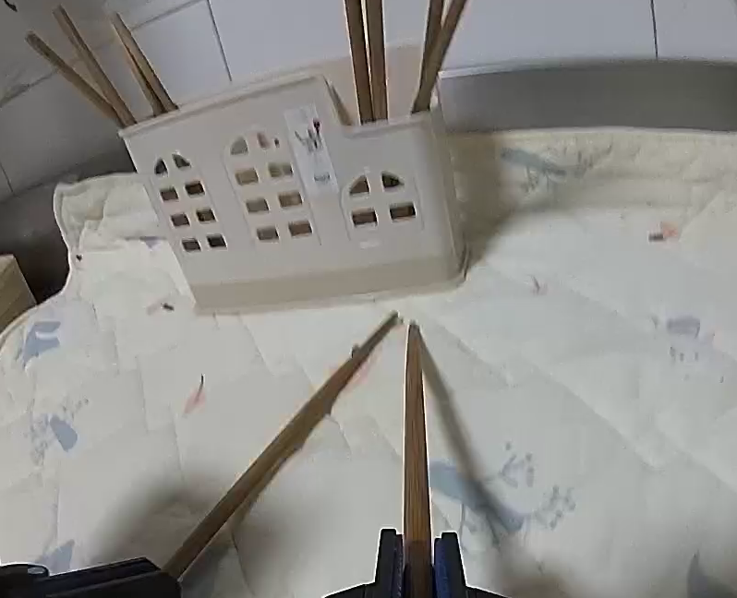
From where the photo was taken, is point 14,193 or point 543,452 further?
point 14,193

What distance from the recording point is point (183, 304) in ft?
1.368

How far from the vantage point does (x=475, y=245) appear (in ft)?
1.254

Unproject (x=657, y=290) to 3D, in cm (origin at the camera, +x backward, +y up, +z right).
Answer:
(-29.3, 1.0, 16.2)

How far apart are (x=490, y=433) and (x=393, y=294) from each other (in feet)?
0.451

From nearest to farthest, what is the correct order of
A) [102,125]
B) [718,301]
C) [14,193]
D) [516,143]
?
[718,301] < [516,143] < [102,125] < [14,193]

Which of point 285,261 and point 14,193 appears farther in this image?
point 14,193

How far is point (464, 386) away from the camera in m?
0.260

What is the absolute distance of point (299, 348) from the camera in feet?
1.066

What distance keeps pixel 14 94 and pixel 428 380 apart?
1.804 feet

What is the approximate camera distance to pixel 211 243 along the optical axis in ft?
1.189

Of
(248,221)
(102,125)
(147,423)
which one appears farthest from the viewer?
(102,125)

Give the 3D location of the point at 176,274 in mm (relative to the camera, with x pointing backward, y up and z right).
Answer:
(-461, 25, -161)

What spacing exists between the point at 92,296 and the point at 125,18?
25.5 centimetres

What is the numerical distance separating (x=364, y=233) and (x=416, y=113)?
0.078 meters

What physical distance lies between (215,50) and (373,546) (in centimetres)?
41.3

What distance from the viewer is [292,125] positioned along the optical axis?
0.302 meters

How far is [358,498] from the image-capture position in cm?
21.5

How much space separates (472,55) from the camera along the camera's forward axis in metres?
0.392

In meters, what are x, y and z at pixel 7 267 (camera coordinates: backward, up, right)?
(-0.534, 0.053, -0.393)

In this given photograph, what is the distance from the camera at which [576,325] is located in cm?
28.1

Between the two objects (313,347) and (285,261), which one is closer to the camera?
(313,347)

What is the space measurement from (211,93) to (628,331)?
38.5cm
